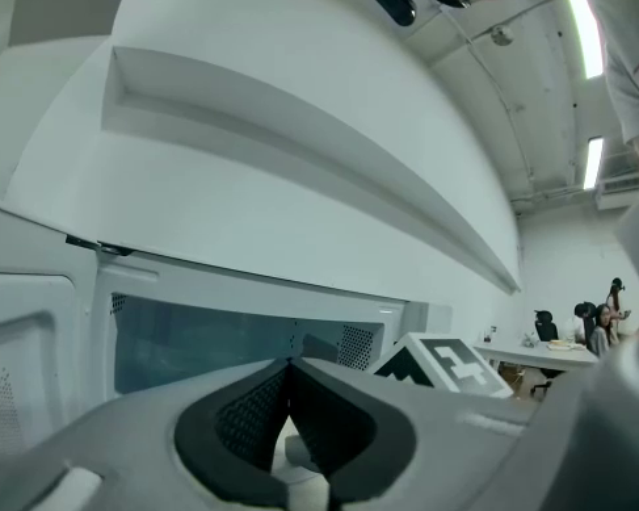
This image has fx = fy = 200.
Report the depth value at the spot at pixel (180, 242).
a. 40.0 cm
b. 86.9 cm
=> a
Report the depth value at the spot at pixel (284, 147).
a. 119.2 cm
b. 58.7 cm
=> b
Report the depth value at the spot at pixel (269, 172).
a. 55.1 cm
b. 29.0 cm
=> a
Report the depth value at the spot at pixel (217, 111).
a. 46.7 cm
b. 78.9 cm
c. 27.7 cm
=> a
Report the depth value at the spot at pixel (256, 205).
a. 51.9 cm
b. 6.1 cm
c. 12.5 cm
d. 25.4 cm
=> a
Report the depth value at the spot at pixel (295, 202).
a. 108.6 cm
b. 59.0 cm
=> b
